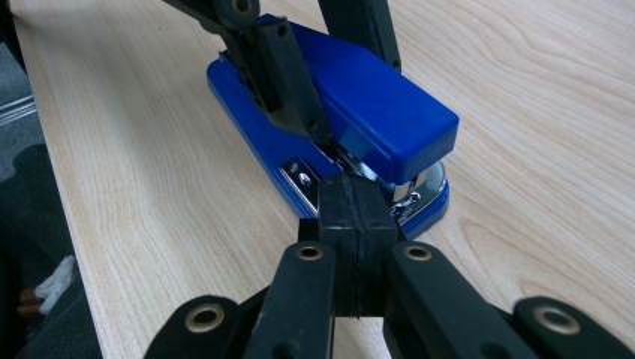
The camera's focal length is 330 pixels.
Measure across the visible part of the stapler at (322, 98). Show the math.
Physical size ≈ 7.1 cm
Opposite edges: (249, 144), (397, 53)
Apparent size = √((397 - 249)² + (144 - 53)²) = 174 px
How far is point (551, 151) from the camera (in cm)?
14.5
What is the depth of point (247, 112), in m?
0.150
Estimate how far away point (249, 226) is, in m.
0.132
